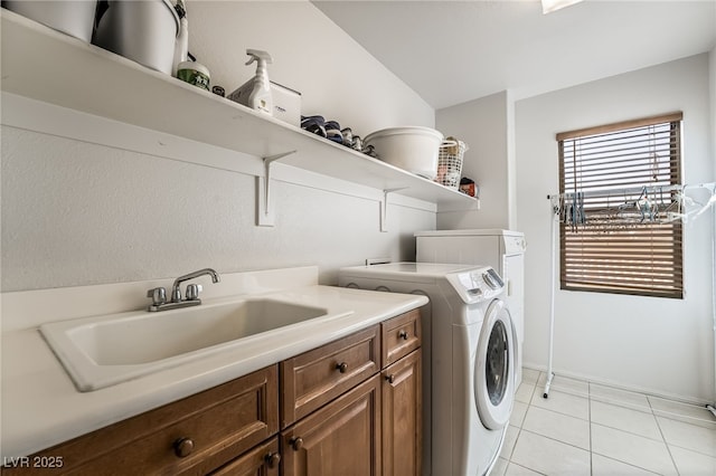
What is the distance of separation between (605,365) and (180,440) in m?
3.17

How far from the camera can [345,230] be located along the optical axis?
1824mm

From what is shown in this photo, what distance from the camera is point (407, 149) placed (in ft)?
5.44

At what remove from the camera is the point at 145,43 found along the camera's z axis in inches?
28.6

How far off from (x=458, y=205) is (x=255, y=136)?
204 centimetres

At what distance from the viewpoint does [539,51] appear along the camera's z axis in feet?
6.82

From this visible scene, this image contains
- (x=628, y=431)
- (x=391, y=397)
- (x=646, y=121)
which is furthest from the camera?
(x=646, y=121)

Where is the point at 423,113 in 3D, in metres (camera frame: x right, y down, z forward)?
(0.60, -1.14, 2.76)

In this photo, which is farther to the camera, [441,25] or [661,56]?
[661,56]

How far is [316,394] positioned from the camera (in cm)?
80

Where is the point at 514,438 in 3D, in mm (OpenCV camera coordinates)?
(961, 1237, 1854)

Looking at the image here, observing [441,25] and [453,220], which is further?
[453,220]

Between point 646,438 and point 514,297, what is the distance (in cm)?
106

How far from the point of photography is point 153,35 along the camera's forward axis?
29.2 inches

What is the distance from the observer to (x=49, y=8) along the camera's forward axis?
0.60 metres

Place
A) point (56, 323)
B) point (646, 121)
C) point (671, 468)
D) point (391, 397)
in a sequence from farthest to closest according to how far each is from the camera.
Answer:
point (646, 121) > point (671, 468) > point (391, 397) > point (56, 323)

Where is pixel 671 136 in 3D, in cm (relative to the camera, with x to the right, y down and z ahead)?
(241, -78, 231)

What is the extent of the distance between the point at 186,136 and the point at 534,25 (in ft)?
6.73

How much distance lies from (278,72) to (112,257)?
1107 mm

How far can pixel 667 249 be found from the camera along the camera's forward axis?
7.59 feet

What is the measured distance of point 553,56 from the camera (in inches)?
84.0

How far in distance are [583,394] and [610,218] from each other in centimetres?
142

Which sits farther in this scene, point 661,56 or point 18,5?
point 661,56
